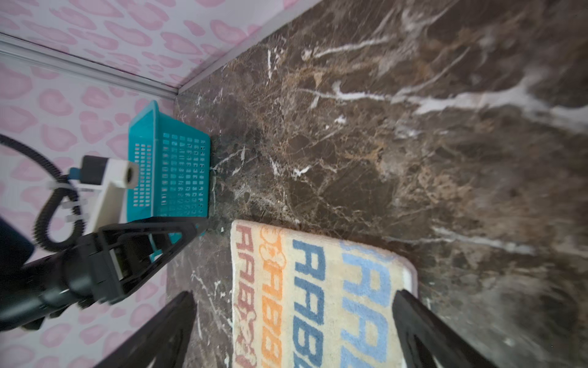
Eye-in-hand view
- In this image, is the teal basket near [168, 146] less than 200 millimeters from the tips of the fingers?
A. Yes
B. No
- B
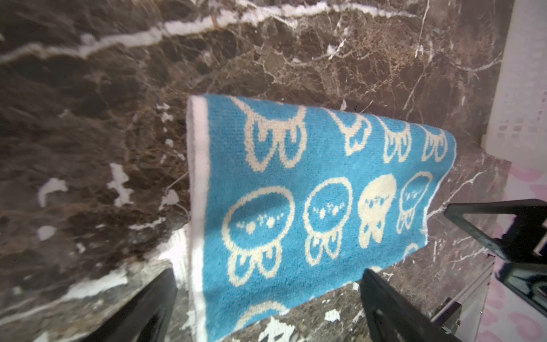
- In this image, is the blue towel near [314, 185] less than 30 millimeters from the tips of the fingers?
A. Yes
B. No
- B
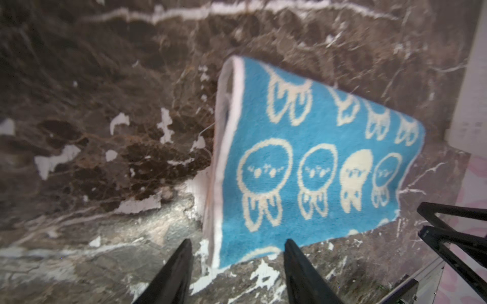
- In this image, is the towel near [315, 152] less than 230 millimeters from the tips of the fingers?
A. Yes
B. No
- A
